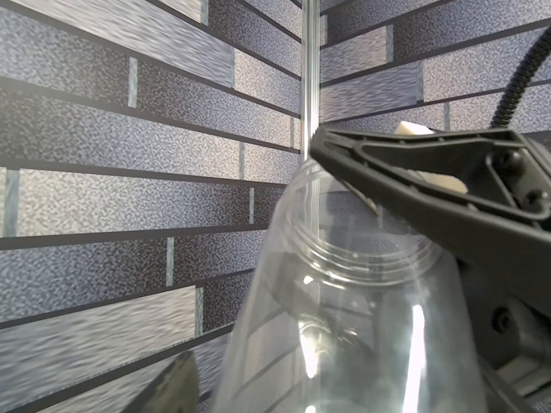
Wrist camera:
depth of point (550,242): 0.070 metres
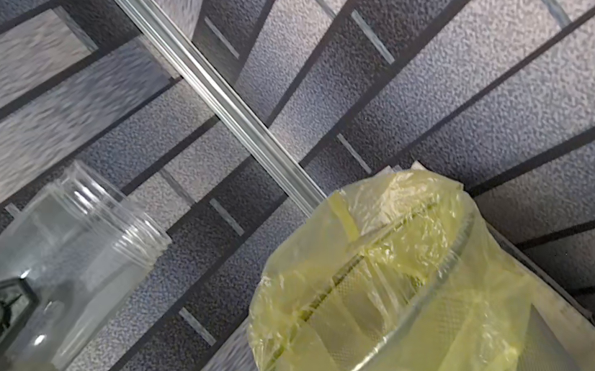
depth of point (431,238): 0.448 metres
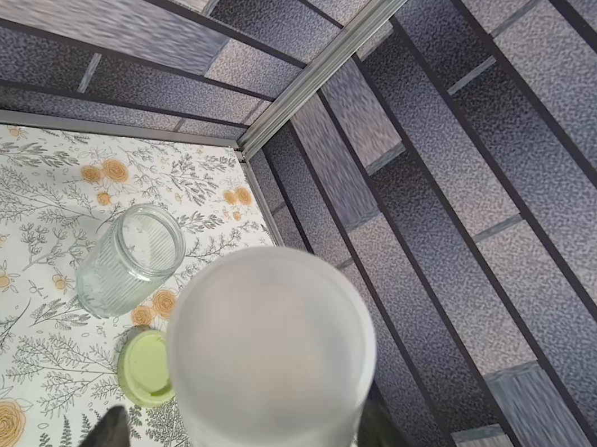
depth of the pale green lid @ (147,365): 0.432 metres
